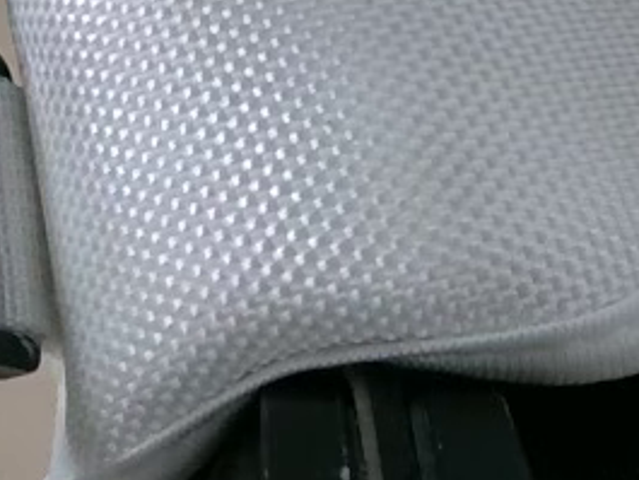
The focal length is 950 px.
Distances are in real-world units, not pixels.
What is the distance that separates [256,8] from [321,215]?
0.071 ft

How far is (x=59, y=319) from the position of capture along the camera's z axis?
0.283 feet

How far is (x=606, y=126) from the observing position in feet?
0.285

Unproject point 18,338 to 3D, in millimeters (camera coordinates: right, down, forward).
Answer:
(-27, 9, 82)

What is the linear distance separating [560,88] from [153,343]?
0.043 m

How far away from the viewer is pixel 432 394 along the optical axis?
70 mm

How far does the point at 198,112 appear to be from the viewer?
0.083m

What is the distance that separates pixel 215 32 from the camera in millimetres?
85

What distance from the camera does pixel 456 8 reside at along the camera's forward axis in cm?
8.8

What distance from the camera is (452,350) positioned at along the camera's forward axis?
7.2 centimetres

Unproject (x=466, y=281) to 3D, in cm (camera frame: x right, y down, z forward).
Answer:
(1.1, 0.3, 7.4)

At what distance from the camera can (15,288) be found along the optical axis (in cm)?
8.3

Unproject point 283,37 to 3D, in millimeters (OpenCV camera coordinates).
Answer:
(-3, -18, 84)

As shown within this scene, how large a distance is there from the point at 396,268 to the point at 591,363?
0.061 feet

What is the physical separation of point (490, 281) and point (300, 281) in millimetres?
15

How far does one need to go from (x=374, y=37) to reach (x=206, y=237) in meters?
0.023

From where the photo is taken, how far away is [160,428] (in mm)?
75
